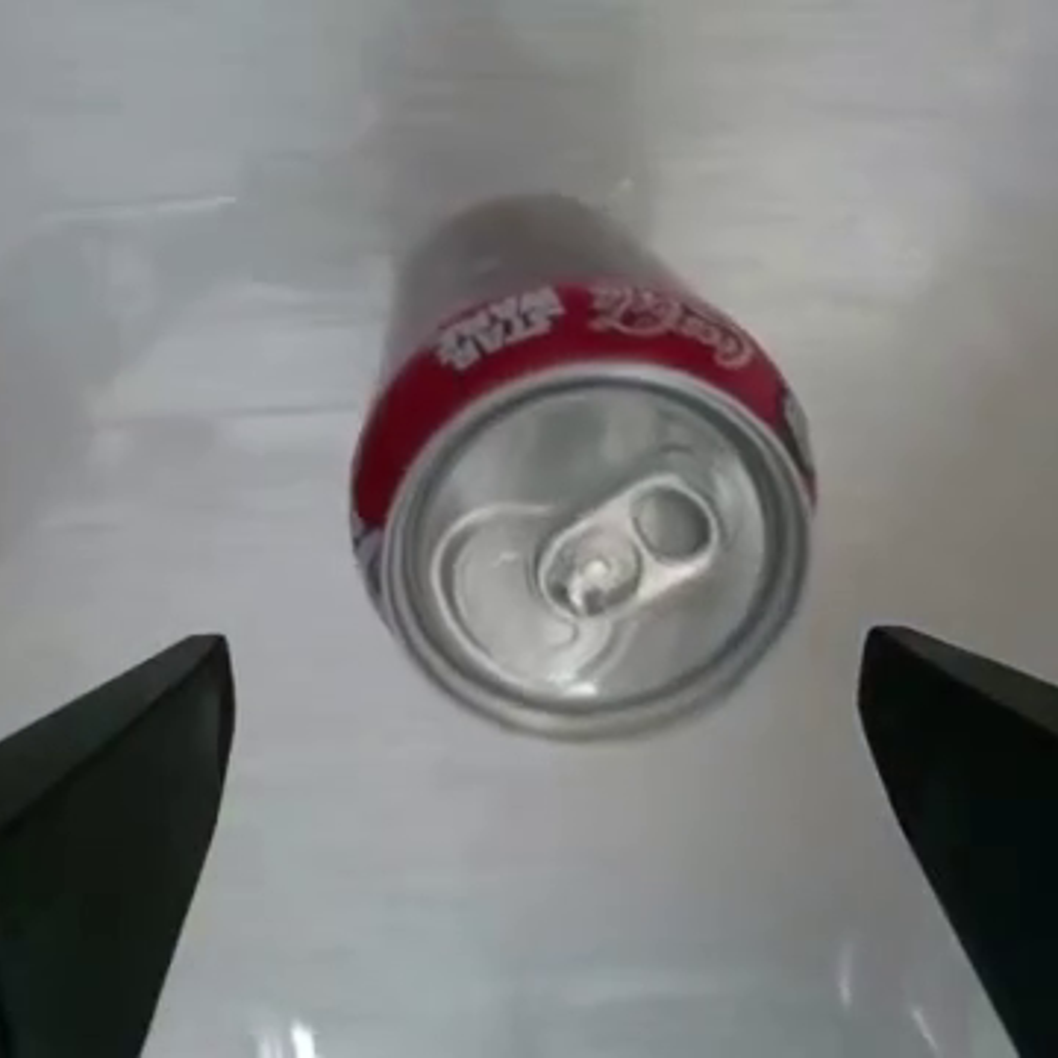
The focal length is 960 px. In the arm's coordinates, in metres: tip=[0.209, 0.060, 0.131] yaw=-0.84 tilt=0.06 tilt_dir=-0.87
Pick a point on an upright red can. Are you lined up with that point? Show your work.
Upright red can: pixel (586, 545)
Spot straight below the gripper: (520, 603)
Gap right in the picture ≈ 0.008 m
Gap up in the picture ≈ 0.009 m
Picture right, in the arm's axes = (cos(yaw), sin(yaw)) = (cos(-0.84), sin(-0.84)) = (0.667, -0.745)
Picture up, in the arm's axes = (-sin(yaw), cos(yaw)) = (0.745, 0.667)
Move = gap right · picture right + gap up · picture up = 0.008 · (0.667, -0.745) + 0.009 · (0.745, 0.667) = (0.012, 0.000) m
Target = tip + move = (0.209, 0.060) + (0.012, 0.000) = (0.221, 0.060) m
Length of the move = √(0.012² + 0.000²) = 0.012 m
Lined up (within 0.02 m)? 0.012 < 0.02, so yes
